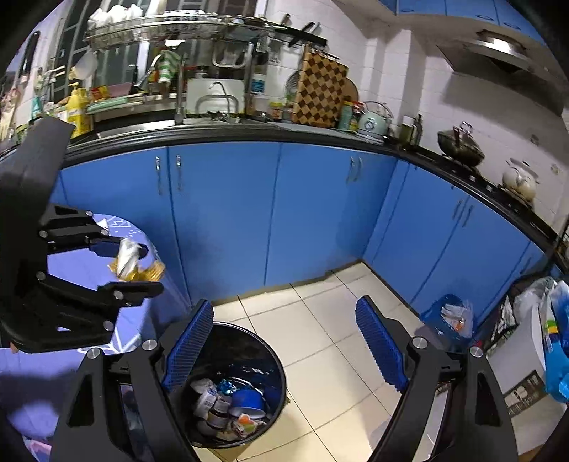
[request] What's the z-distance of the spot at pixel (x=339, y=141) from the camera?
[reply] About 792 mm
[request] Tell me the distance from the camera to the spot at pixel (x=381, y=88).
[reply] About 1202 mm
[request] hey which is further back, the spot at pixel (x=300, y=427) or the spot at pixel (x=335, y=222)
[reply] The spot at pixel (x=335, y=222)
